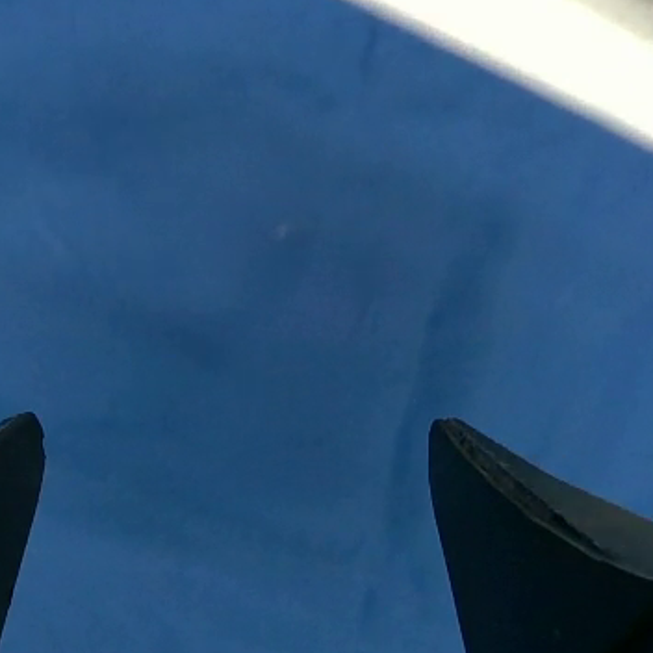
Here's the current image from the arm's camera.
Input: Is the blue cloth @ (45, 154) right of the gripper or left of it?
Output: Should be left.
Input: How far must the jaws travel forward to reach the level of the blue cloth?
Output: Approx. 11.6 centimeters.
